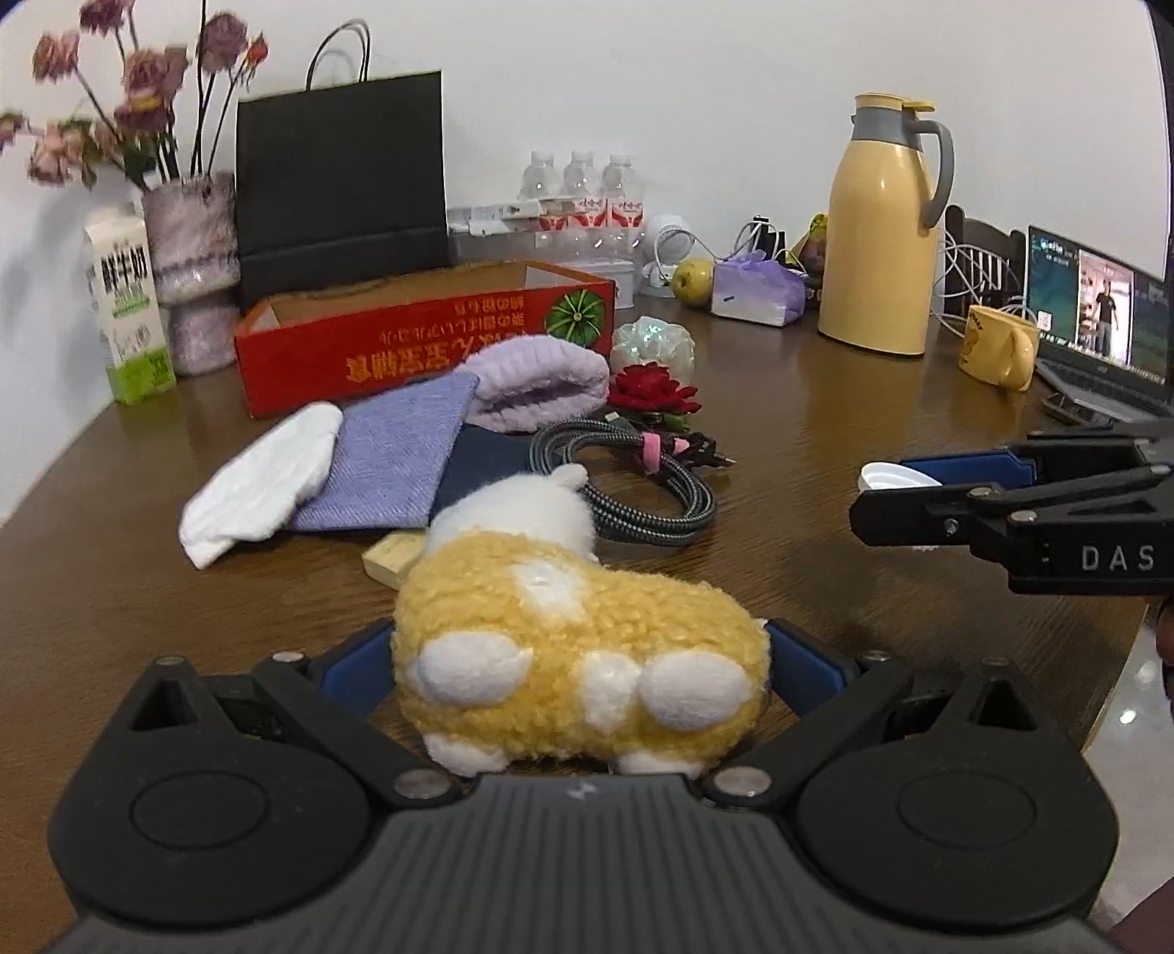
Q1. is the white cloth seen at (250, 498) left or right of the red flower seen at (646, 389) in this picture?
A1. left

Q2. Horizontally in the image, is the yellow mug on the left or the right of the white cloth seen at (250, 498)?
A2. right

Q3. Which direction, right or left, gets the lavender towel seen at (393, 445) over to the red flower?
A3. right

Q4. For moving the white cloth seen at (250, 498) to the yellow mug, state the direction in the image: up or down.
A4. up

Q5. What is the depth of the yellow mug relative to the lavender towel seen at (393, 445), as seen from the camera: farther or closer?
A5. farther

